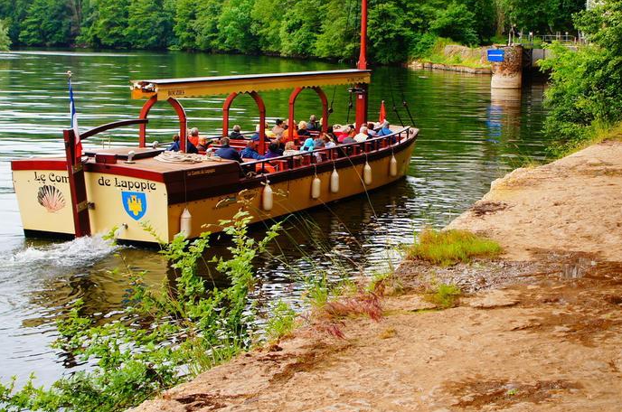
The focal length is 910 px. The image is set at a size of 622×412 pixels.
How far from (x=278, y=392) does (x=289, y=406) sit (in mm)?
269

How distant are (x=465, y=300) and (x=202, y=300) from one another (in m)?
2.26

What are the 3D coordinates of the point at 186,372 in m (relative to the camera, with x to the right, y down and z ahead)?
(-1.12, 1.51, 8.55)

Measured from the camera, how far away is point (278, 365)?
620cm

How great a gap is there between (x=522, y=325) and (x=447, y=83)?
47.0 metres

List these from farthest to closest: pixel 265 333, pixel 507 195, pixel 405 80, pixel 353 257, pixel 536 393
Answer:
pixel 405 80, pixel 353 257, pixel 507 195, pixel 265 333, pixel 536 393

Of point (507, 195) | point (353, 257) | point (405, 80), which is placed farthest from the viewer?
point (405, 80)

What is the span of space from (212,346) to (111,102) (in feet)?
108

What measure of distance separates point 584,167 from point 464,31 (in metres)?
61.2

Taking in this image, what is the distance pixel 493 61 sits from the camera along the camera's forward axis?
2357 inches

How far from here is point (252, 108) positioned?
3818cm

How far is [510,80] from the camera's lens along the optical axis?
48.1 m

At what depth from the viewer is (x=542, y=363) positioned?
226 inches

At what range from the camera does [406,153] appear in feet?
71.5

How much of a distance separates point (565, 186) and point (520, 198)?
119 centimetres

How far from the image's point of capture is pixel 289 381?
5.88 metres

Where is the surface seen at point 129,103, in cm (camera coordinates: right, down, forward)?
(-756, -433, 3860)

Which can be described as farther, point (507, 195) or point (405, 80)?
point (405, 80)

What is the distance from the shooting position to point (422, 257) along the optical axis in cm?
893

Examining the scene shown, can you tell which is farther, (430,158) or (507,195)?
(430,158)

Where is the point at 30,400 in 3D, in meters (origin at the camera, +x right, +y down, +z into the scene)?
(-2.22, 1.54, 7.58)

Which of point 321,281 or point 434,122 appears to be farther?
point 434,122

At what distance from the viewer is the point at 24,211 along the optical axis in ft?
51.4
